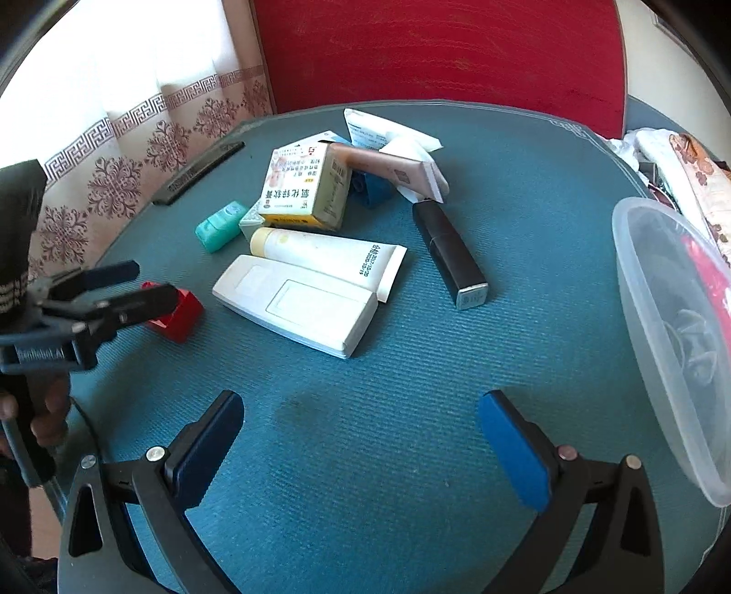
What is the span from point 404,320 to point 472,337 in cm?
3.3

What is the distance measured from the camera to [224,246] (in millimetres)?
201

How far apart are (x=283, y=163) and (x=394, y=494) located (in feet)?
0.587

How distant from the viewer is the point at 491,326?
0.122 m

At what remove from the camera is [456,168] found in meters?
0.217

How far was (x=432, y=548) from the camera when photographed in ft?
0.235

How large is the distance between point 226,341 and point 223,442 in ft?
0.252

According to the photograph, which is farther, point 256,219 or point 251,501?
point 256,219

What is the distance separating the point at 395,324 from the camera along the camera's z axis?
0.132 m

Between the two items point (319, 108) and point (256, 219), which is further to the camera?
point (319, 108)

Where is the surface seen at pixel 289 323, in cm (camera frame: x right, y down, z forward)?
(-3.2, 0.5, 12.6)

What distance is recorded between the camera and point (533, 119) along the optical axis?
311 mm

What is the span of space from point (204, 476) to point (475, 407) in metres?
0.100

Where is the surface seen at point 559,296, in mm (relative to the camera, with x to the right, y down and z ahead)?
(106, -9, 122)

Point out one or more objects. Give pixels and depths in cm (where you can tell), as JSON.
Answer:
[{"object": "brick", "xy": [181, 315], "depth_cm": 14.7}, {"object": "cream tube", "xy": [320, 256], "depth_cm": 14.7}, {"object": "white remote", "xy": [297, 304], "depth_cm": 13.2}, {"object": "yellow medicine box", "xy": [297, 188], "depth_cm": 14.5}, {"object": "pink tube", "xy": [393, 172], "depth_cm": 13.8}, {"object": "clear plastic tub", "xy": [663, 320]}]

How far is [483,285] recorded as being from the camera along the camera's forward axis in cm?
11.9

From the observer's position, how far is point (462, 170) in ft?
0.698
